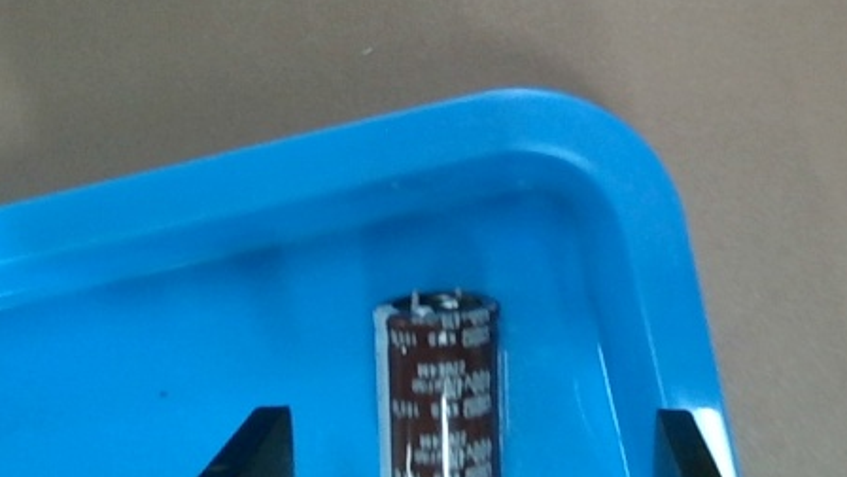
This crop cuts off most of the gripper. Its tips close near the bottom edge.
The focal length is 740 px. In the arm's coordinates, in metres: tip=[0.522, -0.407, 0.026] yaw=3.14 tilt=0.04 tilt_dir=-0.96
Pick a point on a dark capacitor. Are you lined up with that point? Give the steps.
Dark capacitor: at (443, 404)
Spot straight below the gripper: (476, 438)
Offset right in the image ≈ -0.007 m
Offset up in the image ≈ 0.010 m
Image right, in the arm's axes = (cos(yaw), sin(yaw)) = (cos(3.14), sin(3.14)) = (-1.000, 0.002)
Image up, in the arm's axes = (-sin(yaw), cos(yaw)) = (-0.002, -1.000)
Move = offset right × image right + offset up × image up = -0.007 × (-1.000, 0.002) + 0.010 × (-0.002, -1.000) = (0.007, -0.010) m
Target = tip + move = (0.522, -0.407) + (0.007, -0.010) = (0.529, -0.417) m
Length of the move = √(0.007² + (-0.010)²) = 0.012 m
Lined up (within 0.02 m)? 0.012 < 0.02, so yes
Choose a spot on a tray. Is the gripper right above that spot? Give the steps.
Tray: at (135, 288)
Spot straight below the gripper: (476, 438)
Offset right in the image ≈ -0.091 m
Offset up in the image ≈ 0.035 m
Image right, in the arm's axes = (cos(yaw), sin(yaw)) = (cos(3.14), sin(3.14)) = (-1.000, 0.002)
Image up, in the arm's axes = (-sin(yaw), cos(yaw)) = (-0.002, -1.000)
Move = offset right × image right + offset up × image up = -0.091 × (-1.000, 0.002) + 0.035 × (-0.002, -1.000) = (0.091, -0.035) m
Target = tip + move = (0.522, -0.407) + (0.091, -0.035) = (0.613, -0.442) m
Length of the move = √(0.091² + (-0.035)²) = 0.097 m
Lined up (within 0.02 m)? 0.097 ≥ 0.02, so no
